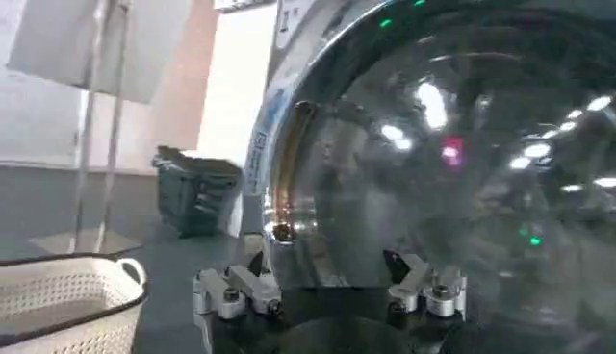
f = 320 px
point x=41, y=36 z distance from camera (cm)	111.4
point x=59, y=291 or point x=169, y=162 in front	point x=59, y=291
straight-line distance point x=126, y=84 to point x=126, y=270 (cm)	107.6
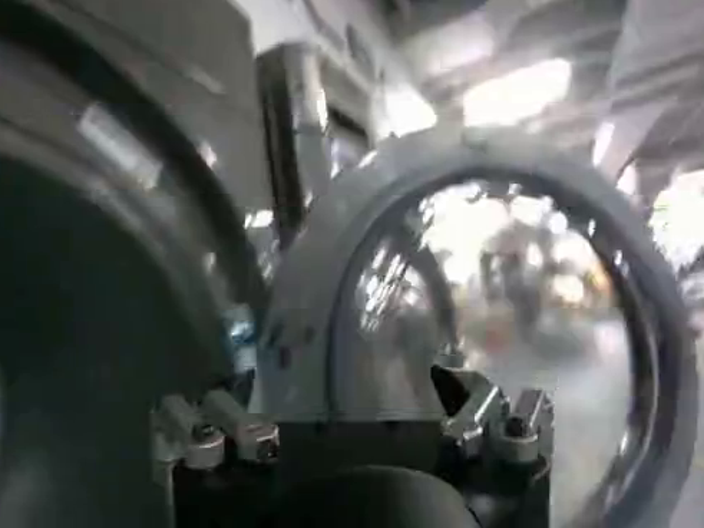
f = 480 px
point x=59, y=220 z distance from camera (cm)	33.5
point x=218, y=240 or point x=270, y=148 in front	point x=218, y=240
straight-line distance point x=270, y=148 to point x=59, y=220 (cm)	31.8
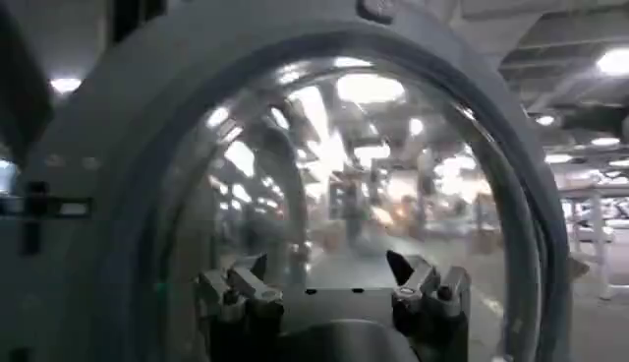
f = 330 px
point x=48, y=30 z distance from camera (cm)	24.1
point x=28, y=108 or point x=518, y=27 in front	point x=28, y=108
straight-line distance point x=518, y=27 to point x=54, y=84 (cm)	661.6
